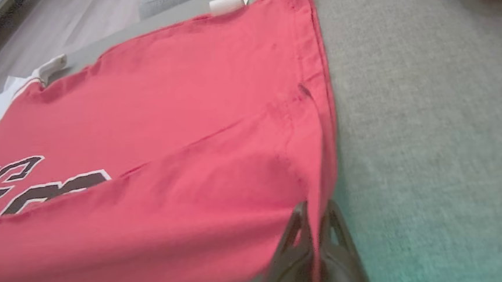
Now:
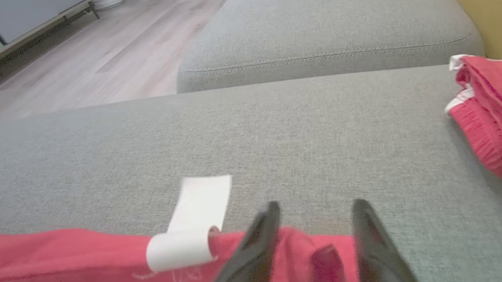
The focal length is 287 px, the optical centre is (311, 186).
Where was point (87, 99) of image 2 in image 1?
hidden
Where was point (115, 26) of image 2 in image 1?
out of view
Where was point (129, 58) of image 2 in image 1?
[91, 23]
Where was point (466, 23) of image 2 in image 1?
out of view
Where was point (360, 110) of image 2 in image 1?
out of view
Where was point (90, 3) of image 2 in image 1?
out of view
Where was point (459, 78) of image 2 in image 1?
out of view
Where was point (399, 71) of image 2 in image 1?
out of view
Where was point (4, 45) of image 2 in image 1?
out of view
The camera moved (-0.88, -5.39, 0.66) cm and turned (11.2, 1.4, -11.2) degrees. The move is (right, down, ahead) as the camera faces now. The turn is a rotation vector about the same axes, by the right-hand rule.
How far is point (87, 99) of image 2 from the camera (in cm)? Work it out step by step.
Match in image 1: hidden, so can't triangulate
Estimated depth ≈ 128.8 cm
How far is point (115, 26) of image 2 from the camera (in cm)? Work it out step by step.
Match in image 1: out of view, so can't triangulate
Estimated depth ≈ 212.2 cm
